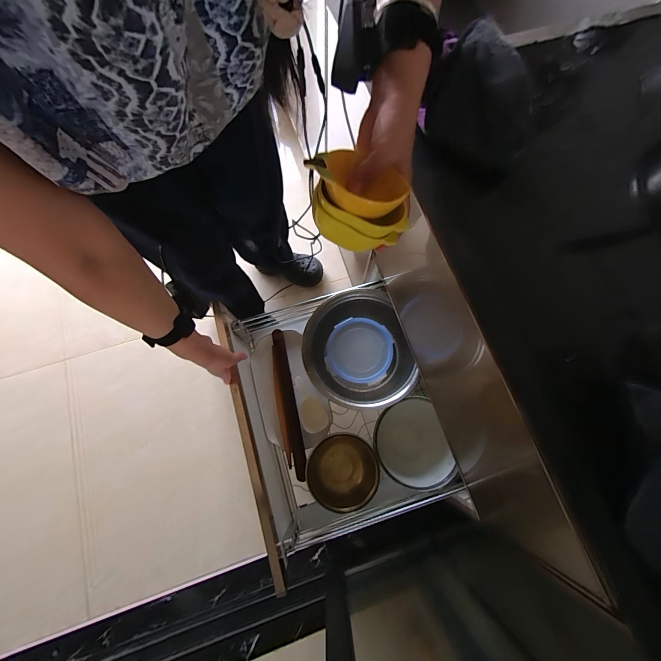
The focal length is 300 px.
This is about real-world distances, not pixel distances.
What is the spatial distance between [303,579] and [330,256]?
41.15 inches

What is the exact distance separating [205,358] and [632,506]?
0.519 m

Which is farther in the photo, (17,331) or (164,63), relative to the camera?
(17,331)

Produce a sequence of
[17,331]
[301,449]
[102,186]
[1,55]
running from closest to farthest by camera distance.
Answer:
[1,55]
[102,186]
[301,449]
[17,331]

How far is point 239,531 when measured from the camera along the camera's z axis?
0.898 metres

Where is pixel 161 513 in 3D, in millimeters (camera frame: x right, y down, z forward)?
(-540, 582, 956)

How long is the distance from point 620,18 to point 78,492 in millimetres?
1710

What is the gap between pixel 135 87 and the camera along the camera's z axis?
0.193 m

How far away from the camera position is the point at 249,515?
0.889 m

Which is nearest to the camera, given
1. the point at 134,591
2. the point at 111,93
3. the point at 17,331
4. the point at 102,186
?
the point at 111,93

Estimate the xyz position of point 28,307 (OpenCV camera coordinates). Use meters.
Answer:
(-1.074, -0.083, 1.065)

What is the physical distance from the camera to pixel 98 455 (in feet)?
3.197

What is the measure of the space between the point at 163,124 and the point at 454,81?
0.300 meters

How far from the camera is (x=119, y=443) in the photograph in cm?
98.5

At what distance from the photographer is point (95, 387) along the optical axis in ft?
3.376

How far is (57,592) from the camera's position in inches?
36.21

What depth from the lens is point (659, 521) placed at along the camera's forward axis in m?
0.228

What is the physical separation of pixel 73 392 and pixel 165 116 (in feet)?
3.827

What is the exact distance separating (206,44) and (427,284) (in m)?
0.646

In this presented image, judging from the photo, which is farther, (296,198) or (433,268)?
(296,198)

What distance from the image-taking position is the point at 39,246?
26.4 cm

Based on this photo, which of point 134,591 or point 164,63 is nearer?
point 164,63

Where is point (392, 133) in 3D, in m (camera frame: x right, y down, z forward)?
(0.061, -0.194, 0.297)
